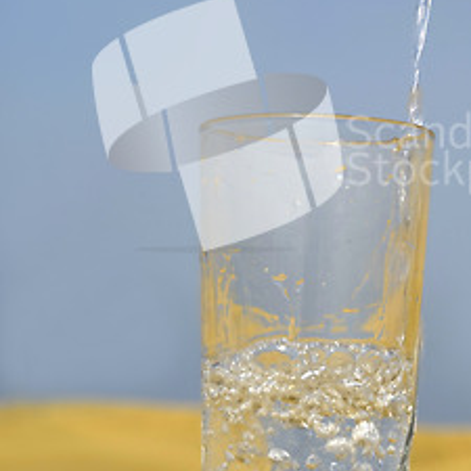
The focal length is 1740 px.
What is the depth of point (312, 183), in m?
0.412
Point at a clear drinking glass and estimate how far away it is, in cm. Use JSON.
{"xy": [315, 350], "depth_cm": 41.3}
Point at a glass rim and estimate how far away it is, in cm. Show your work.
Position in the image: (325, 116)
Edges: (206, 120), (434, 132)
Size in the image = √((434 - 206)² + (132 - 120)²) = 228 px
Real size ≈ 5.6 cm
Distance = focal length × real size / size in the image = 1740 × 5.6 / 228 = 42.7 cm
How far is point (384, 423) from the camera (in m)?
0.419
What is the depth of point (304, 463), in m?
0.410
